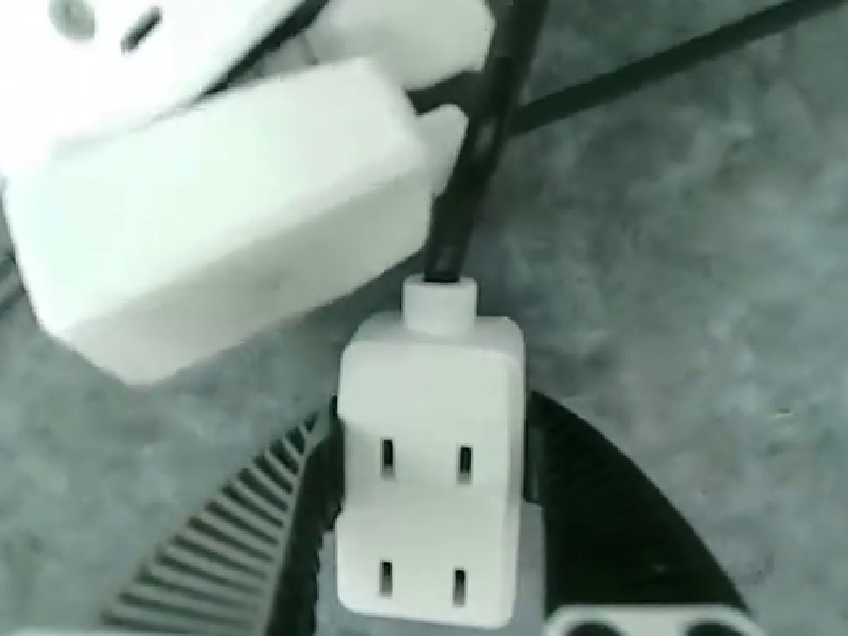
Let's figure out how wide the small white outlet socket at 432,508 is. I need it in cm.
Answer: 2.8
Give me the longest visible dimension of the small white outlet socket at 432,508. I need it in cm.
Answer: 5.6
